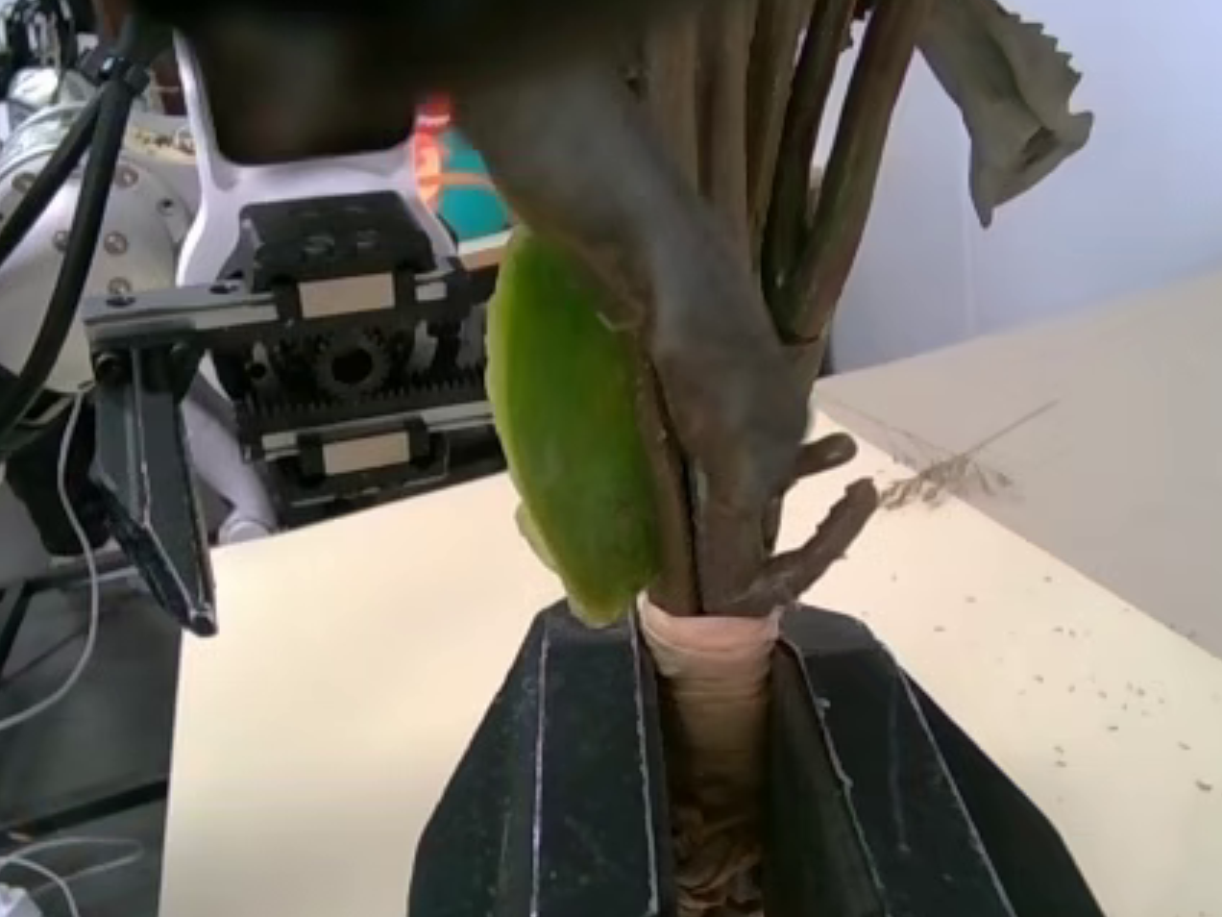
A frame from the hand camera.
What's the overall length of the green leaf seen at column 563, row 373 (millimeters)? Roughly is fine. Just the number. 25
